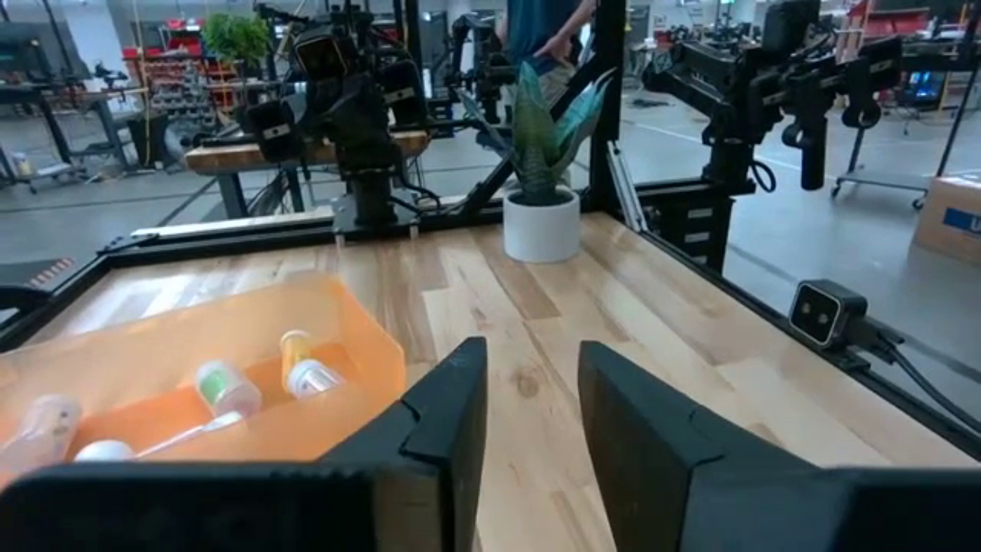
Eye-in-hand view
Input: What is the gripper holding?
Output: Nothing; its jaws are open and empty.
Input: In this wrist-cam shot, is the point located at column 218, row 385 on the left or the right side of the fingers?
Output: Hmm, left.
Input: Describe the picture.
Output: A gripper's dark jaws extend over a wooden table with an orange bin of small bottles and a potted plant, with robot arms and a large workshop behind.
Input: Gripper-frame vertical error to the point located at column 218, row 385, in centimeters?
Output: That's 15 centimeters down, gripper frame.
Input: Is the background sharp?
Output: No, the background looks somewhat soft and blurry.
